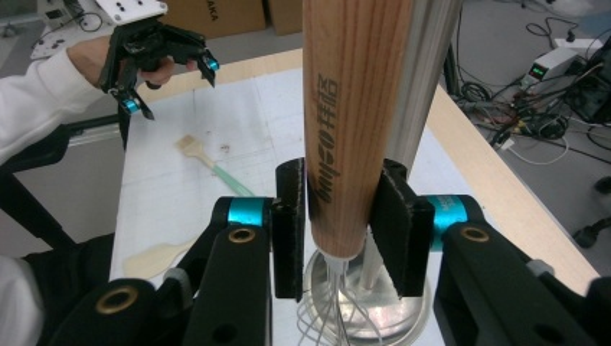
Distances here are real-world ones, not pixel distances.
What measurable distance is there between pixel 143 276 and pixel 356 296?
0.269m

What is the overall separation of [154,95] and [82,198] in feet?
2.944

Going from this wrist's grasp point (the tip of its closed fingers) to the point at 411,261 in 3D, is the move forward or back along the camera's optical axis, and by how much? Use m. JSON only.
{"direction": "back", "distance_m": 0.037}

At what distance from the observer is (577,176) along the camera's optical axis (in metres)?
1.183

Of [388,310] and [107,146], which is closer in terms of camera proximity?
[388,310]

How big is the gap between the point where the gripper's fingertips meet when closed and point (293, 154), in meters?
0.394

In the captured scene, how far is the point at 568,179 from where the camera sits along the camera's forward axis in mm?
1178

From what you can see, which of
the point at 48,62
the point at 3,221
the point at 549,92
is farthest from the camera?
the point at 549,92

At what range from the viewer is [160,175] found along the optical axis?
1.629 feet

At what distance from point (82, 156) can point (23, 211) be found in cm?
89.1

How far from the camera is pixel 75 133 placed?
4.812 feet

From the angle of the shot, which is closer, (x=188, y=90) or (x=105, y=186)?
(x=188, y=90)

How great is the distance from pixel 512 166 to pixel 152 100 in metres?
1.284

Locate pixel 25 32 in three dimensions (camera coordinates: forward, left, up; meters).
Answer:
(2.016, 1.813, 0.904)

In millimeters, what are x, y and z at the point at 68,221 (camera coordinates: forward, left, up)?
(1187, 907, -187)

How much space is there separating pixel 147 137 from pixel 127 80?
0.595 ft

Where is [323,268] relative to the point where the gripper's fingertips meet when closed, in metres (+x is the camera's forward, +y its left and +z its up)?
(0.272, -0.013, -0.112)

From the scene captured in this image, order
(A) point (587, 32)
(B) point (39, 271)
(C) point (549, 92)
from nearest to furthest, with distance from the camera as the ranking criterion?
(B) point (39, 271) < (C) point (549, 92) < (A) point (587, 32)

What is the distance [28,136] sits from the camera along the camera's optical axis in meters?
0.494

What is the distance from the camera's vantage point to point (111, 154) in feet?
4.498

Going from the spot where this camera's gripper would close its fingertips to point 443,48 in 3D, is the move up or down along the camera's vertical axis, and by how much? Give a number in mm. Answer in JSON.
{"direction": "up", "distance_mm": 55}

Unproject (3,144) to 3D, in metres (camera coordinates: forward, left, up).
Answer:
(0.479, 0.465, 0.042)

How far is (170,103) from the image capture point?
603 mm

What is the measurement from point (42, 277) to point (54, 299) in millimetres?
63

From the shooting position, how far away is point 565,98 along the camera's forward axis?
138.0 centimetres

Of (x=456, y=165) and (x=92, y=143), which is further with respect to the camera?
(x=92, y=143)

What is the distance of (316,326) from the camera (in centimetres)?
34.5
